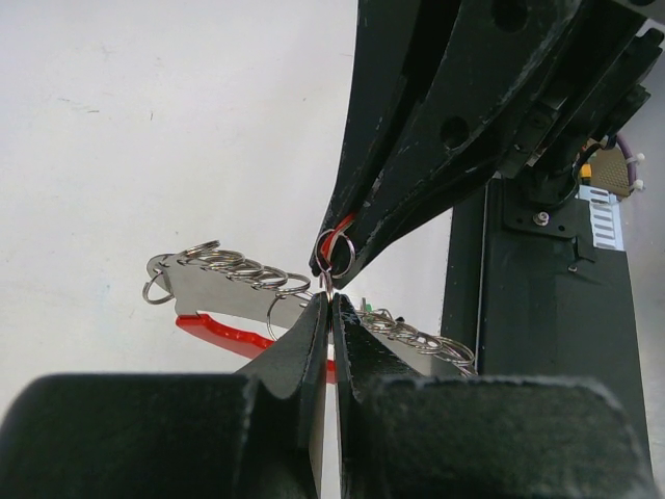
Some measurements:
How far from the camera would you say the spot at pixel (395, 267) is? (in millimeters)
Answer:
377mm
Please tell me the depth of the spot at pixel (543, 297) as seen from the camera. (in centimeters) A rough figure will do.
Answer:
36cm
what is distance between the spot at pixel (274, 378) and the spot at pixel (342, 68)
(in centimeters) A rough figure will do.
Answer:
49cm
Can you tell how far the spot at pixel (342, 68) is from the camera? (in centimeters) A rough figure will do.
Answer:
49cm
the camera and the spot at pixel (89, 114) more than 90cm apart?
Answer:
No
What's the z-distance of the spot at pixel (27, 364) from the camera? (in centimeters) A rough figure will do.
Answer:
33cm
